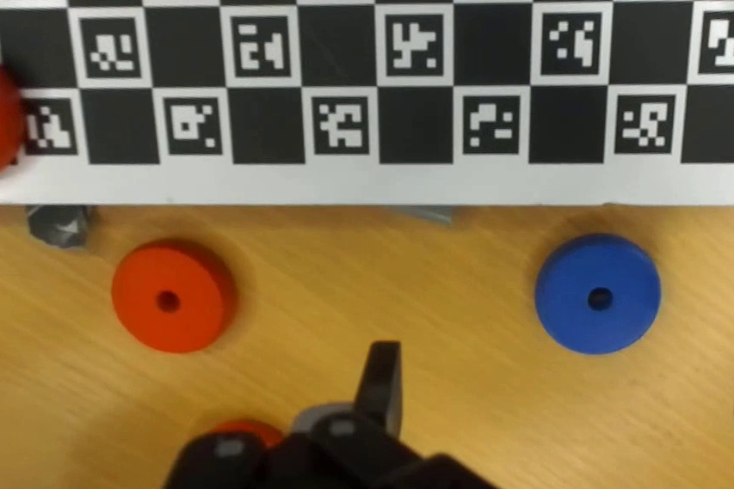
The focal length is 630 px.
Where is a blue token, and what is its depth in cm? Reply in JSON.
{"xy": [580, 308], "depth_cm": 19.3}
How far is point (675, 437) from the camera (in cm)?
21.7
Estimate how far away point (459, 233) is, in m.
0.197
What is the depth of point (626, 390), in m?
0.212
